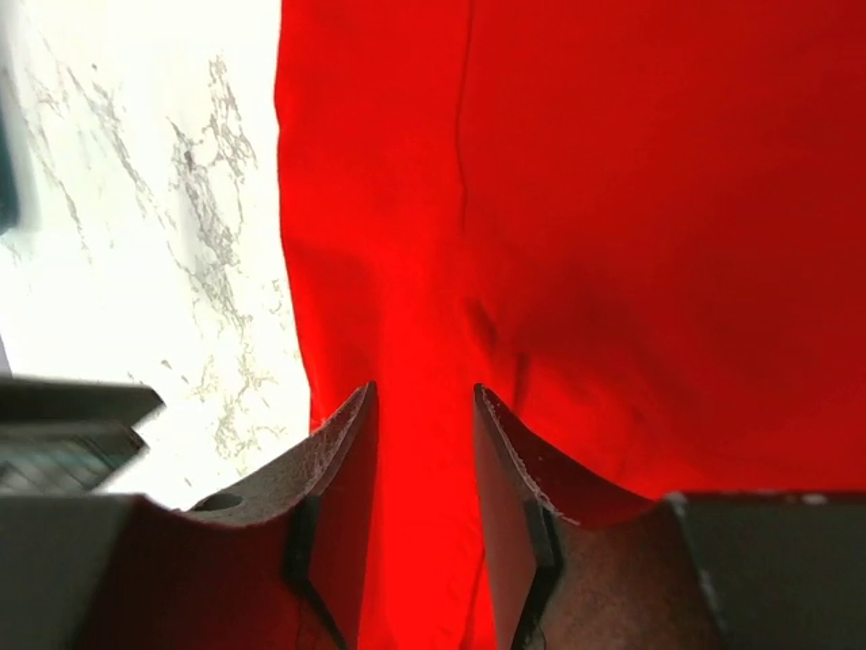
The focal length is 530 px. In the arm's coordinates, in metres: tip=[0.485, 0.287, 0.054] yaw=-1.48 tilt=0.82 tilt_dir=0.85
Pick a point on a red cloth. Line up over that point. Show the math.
Red cloth: pixel (587, 209)
Spot straight below the gripper: (487, 362)
Offset right in the picture ≈ 0.031 m
Offset up in the picture ≈ 0.051 m
Picture right, in the arm's axes = (cos(yaw), sin(yaw)) = (cos(-1.48), sin(-1.48)) = (0.091, -0.996)
Picture up, in the arm's axes = (-sin(yaw), cos(yaw)) = (0.996, 0.091)
Move = offset right · picture right + offset up · picture up = 0.031 · (0.091, -0.996) + 0.051 · (0.996, 0.091) = (0.054, -0.026) m
New position = tip + move = (0.485, 0.287) + (0.054, -0.026) = (0.539, 0.261) m
Distance to move = √(0.054² + (-0.026)²) = 0.060 m
Lined up to begin with (within 0.02 m)? 0.060 ≥ 0.02, so no
